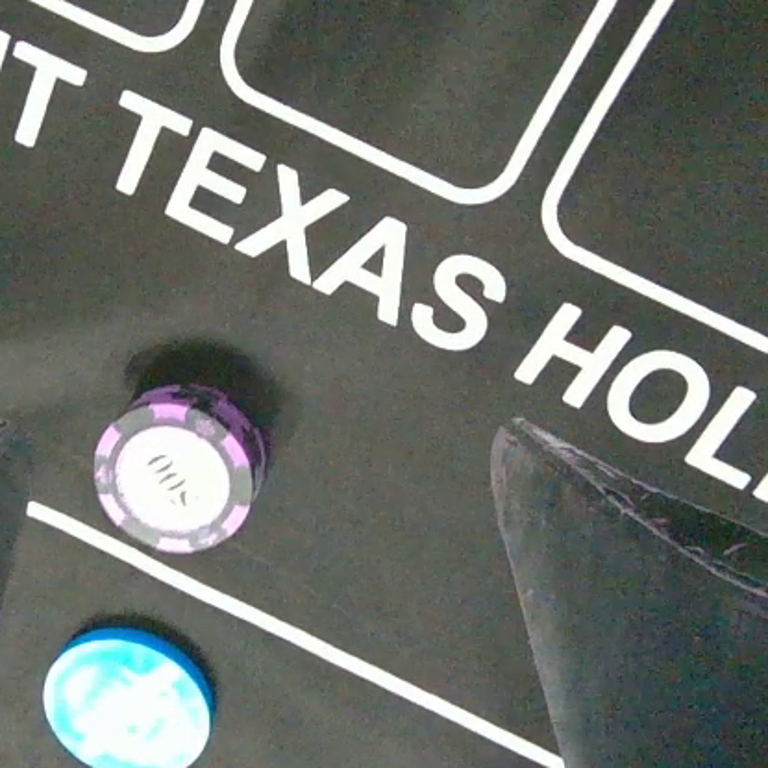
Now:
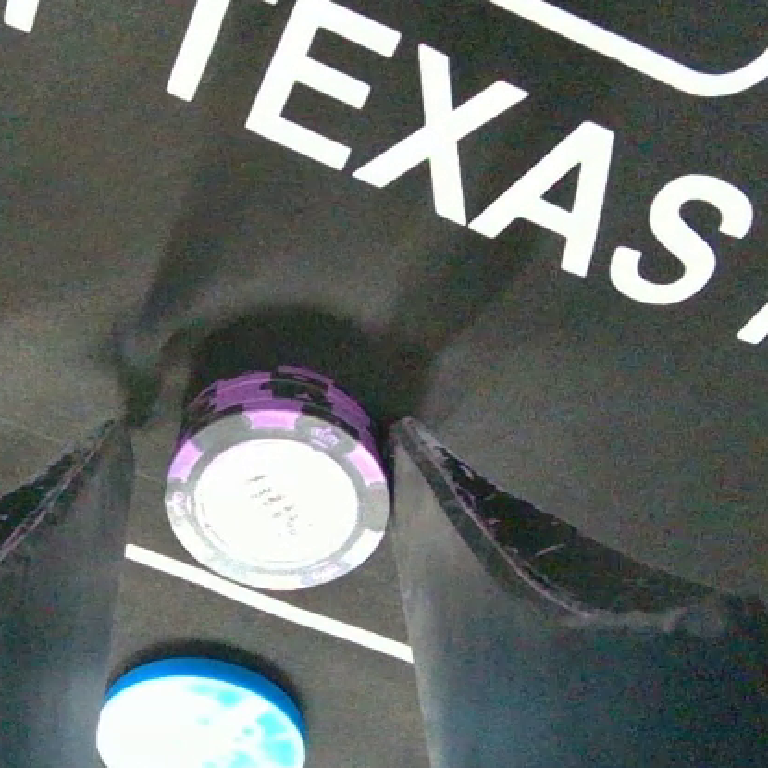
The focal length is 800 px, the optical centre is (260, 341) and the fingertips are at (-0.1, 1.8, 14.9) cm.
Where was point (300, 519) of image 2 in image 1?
[189, 492]
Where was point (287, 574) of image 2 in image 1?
[180, 538]
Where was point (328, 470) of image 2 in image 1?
[208, 454]
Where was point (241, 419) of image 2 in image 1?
[148, 410]
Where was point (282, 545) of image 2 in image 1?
[176, 512]
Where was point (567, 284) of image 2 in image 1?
[384, 330]
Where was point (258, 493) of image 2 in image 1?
[160, 469]
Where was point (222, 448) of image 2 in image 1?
[135, 432]
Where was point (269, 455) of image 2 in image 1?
[167, 439]
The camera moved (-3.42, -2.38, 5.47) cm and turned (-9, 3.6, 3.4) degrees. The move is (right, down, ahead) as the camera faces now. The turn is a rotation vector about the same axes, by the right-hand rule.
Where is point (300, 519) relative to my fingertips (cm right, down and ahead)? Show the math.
In image 1: (189, 492)
Lens distortion: small
With the camera's turn undone = (189, 492) rotated by (9, -3.6, -3.4) degrees = (145, 371)
Parallax in x = 145 - 300 = -155 px
Pixels from centre = 145 - 260 = -115 px
Depth = (focal length * move right - pixels from centre * move ahead) / parallax = (800 * (-3.42) - (-115) * 5.47) / (-155) = (-2736 - (-629.05)) / (-155) = -2106.95 / (-155) = 13.6 cm
Right of the camera = (x - centre x) * depth / focal length = (300 - 260) * 13.6 / 800 = 0.7 cm
Down from the camera = (y - centre y) * depth / focal length = (519 - 341) * 13.6 / 800 = 3.0 cm
Offset = (right, down, depth) - fingertips = (0.7, 3.0, 13.6) - (-0.1, 1.8, 14.9) = (0.8, 1.2, -1.3) cm
Between the fingers? yes
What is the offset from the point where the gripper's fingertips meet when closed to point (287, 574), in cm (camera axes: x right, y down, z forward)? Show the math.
In image 1: (180, 538)
Lens distortion: small
With the camera's turn undone = (180, 538) rotated by (9, -3.6, -3.4) degrees = (140, 415)
Parallax in y = 415 - 574 = -159 px
Pixels from centre = 415 - 341 = 74 px
Depth = (focal length * move down - pixels from centre * move ahead) / parallax = (800 * (-2.38) - 74 * 5.47) / (-159) = (-1904 - 404.78) / (-159) = -2308.78 / (-159) = 14.5 cm
Right of the camera = (x - centre x) * depth / focal length = (287 - 260) * 14.5 / 800 = 0.5 cm
Down from the camera = (y - centre y) * depth / focal length = (574 - 341) * 14.5 / 800 = 4.2 cm
Offset = (right, down, depth) - fingertips = (0.5, 4.2, 14.5) - (-0.1, 1.8, 14.9) = (0.6, 2.4, -0.4) cm
Between the fingers? maybe
